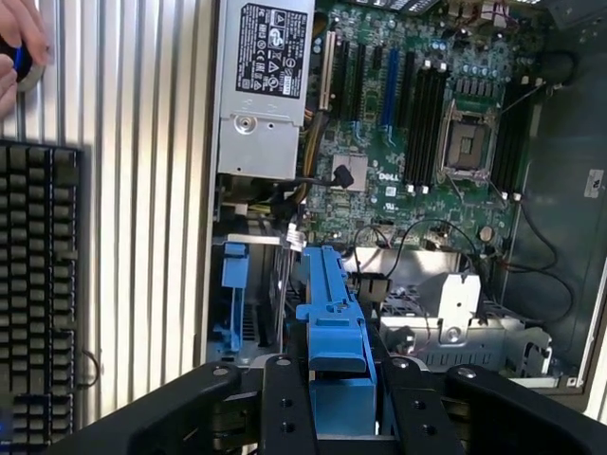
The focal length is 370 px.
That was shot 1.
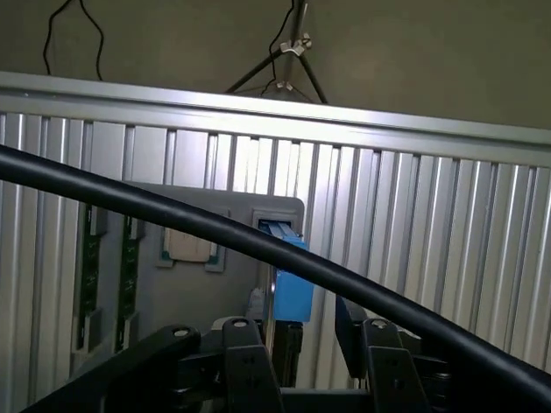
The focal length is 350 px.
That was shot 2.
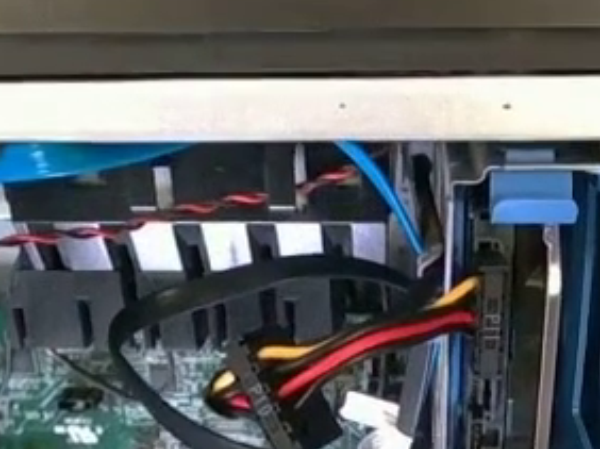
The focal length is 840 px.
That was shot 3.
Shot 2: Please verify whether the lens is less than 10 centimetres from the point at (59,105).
no
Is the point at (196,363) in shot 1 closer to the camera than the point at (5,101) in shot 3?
no
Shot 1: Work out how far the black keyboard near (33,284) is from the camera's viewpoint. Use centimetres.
around 41.6 centimetres
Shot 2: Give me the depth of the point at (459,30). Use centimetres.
around 123.8 centimetres
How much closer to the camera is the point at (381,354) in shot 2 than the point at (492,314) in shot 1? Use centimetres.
37.4 centimetres
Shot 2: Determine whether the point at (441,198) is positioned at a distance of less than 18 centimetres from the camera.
no
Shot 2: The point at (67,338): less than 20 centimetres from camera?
no
